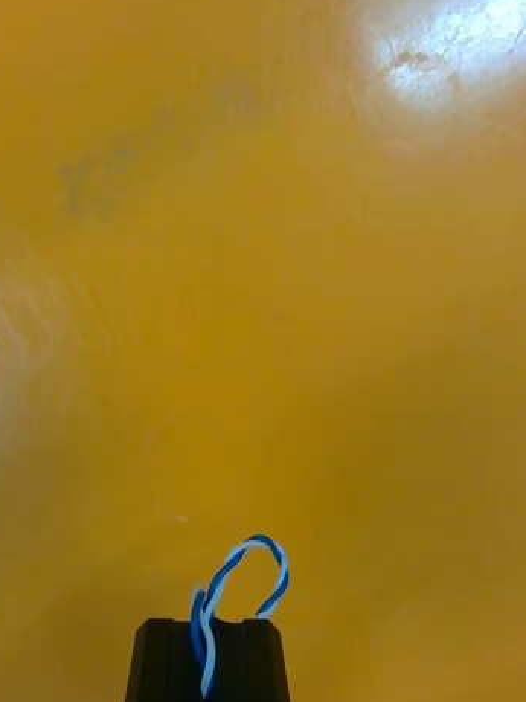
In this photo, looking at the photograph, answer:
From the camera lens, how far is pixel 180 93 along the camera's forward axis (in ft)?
0.42

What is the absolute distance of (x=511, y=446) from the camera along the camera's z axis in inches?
5.67

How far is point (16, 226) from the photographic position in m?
0.13

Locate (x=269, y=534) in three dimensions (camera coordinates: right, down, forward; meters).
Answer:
(0.001, 0.044, 0.146)

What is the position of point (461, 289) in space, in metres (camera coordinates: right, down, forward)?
(0.044, -0.014, 0.137)

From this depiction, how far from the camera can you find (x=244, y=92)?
12.9cm

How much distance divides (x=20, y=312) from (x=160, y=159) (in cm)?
4.7

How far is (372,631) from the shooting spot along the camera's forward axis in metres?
0.15

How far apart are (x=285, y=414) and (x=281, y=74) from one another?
7.5cm

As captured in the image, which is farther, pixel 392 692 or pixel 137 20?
pixel 392 692

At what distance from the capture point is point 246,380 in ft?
0.46

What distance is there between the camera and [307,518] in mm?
145

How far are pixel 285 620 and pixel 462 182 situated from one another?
0.11m

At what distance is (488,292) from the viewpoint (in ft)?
0.45

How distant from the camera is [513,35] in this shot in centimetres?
12.9

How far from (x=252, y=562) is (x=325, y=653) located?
3.1cm

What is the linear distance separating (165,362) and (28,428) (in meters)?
0.04

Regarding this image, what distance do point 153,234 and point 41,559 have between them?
8.4 cm

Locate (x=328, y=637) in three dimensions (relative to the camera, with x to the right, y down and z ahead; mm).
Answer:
(16, 71, 151)

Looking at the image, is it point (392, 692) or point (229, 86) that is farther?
point (392, 692)

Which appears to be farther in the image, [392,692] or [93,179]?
[392,692]
